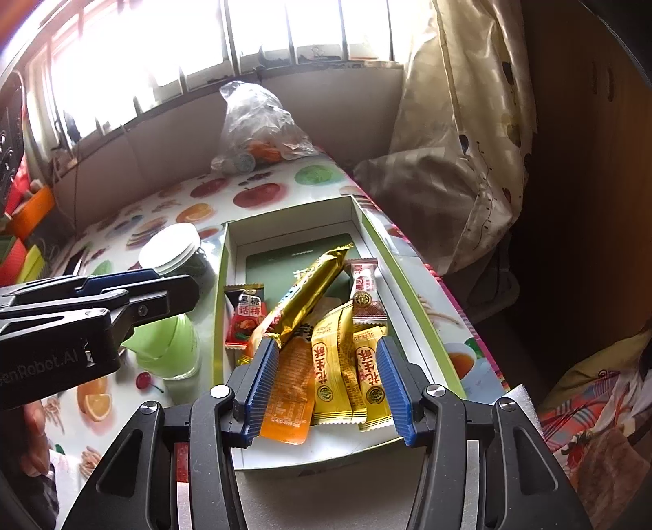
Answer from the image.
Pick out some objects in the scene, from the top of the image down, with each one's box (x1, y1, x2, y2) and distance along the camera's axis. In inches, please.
beige curtain: [355, 0, 536, 274], 19.0 in
clear plastic bag: [211, 81, 318, 168], 15.8 in
jar with white lid: [139, 223, 215, 294], 8.1 in
gold snack wrapper: [239, 244, 353, 364], 6.8 in
red snack packet: [225, 283, 267, 349], 8.0 in
orange snack packet: [260, 297, 341, 444], 5.8 in
yellow snack packet: [311, 302, 366, 424], 5.6 in
green plastic cup: [123, 314, 200, 380], 5.9 in
yellow snack packet: [353, 326, 393, 431], 5.3 in

